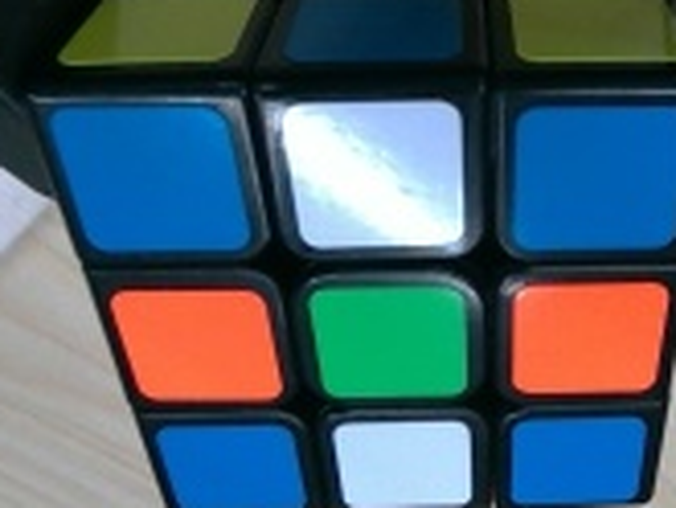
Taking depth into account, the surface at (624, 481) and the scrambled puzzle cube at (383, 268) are 3.6 centimeters apart.
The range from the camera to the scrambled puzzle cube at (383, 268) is 7.7 centimeters.
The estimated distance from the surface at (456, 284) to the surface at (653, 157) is 2.0 centimeters.
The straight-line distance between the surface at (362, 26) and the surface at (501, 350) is 3.1 centimeters.
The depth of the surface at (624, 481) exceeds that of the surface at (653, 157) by 2.1 centimeters.
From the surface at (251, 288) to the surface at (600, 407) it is 3.5 centimeters.
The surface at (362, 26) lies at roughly 7.3 centimeters from the camera.
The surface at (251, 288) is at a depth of 7.8 centimeters.
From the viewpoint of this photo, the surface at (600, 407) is 8.3 centimeters away.
